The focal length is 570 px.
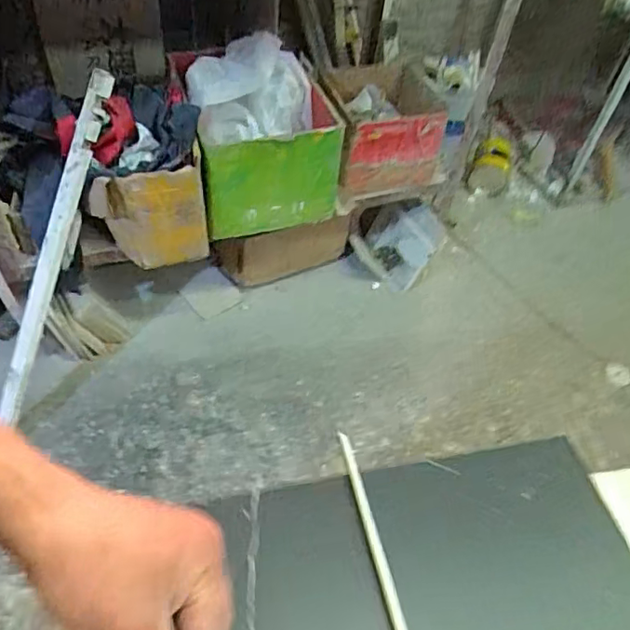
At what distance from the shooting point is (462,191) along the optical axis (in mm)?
2172

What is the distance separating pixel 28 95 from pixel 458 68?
1427mm

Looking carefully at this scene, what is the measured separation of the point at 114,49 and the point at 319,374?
1183mm

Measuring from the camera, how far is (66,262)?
1.329 m

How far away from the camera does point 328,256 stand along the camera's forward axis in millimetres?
1693

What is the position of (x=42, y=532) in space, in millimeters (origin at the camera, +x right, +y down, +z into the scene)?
(-126, 101, 265)

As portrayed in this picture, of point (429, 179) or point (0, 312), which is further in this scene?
point (429, 179)

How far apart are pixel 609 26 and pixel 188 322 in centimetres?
190.0

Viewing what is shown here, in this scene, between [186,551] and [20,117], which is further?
[20,117]

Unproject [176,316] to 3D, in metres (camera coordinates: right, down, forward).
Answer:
(-0.401, 0.005, 1.657)

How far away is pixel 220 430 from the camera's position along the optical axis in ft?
4.710

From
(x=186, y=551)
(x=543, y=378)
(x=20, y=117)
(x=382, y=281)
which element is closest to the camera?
(x=186, y=551)

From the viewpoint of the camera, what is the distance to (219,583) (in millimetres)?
290

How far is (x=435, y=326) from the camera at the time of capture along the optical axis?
1720 mm

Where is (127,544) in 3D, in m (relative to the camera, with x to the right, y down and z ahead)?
(-0.089, 0.109, 0.272)

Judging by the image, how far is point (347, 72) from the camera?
5.471 feet

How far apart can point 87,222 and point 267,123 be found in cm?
49.0

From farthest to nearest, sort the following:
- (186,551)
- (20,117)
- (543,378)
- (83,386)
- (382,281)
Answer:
(382,281) → (543,378) → (83,386) → (20,117) → (186,551)

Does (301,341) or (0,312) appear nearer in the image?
(0,312)

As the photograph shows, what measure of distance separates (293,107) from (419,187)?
1.436 feet

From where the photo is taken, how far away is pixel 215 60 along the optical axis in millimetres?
1343

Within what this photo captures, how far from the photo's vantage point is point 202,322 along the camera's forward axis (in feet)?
5.443

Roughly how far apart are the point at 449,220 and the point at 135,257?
3.238ft
